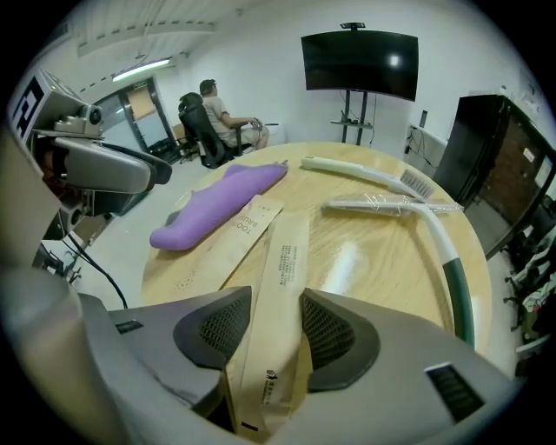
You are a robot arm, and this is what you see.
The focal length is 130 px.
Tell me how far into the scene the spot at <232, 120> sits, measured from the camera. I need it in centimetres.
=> 145.2 cm.
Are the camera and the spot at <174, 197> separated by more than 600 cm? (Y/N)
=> N.
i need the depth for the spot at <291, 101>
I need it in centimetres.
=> 220.7 cm.
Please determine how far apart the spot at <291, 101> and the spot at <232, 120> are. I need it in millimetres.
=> 1733 mm.
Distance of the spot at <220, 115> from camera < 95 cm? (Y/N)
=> N.
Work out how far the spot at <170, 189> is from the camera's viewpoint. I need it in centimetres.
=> 282.6 cm.
